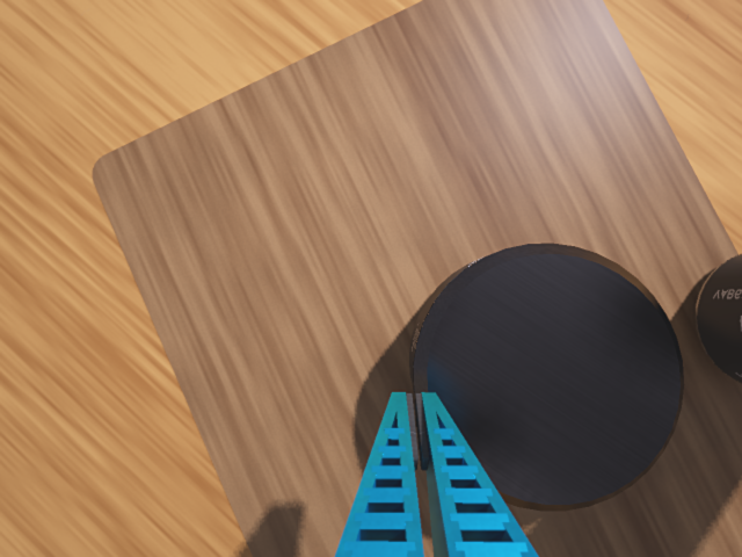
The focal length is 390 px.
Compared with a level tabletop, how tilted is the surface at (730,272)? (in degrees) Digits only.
90
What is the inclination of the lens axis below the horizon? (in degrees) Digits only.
86
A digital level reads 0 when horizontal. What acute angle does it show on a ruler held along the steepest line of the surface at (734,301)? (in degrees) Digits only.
90
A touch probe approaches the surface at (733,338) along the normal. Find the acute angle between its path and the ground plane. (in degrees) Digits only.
0
